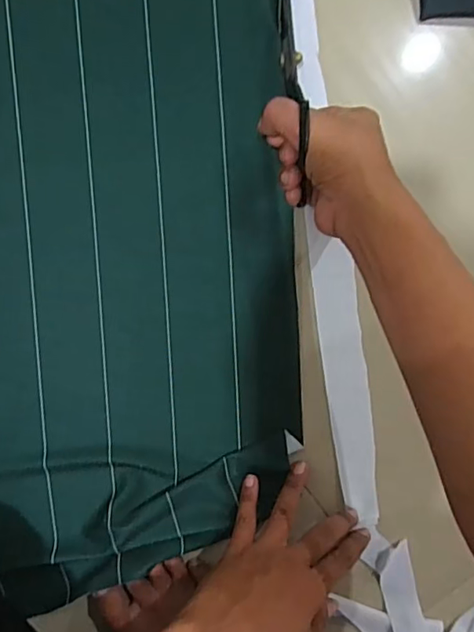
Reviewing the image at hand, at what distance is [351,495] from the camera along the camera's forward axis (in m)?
0.50

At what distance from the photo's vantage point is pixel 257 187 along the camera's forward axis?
0.49 m

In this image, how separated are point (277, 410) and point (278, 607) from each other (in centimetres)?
16.7

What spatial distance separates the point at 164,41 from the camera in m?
0.48

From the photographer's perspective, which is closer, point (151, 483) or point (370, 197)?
point (370, 197)

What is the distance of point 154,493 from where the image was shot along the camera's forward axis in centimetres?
47.1

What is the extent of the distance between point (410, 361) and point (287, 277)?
0.536 feet

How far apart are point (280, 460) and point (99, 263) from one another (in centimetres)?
24.5

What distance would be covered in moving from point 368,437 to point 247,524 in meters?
0.14

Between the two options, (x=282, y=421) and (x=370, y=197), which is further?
(x=282, y=421)

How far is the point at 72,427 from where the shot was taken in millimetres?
471

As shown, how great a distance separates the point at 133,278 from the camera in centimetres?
47.6

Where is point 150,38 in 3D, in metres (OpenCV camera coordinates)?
(-0.078, -0.242, 0.475)

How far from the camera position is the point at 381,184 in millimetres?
372

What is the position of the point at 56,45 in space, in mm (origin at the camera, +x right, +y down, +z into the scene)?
(-159, -236, 464)

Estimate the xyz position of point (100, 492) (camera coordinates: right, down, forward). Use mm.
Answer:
(-129, 167, 473)

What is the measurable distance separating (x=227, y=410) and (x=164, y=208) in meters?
0.19

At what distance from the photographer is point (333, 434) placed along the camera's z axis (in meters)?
0.50

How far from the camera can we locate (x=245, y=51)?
0.48m

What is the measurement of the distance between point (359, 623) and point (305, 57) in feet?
1.71
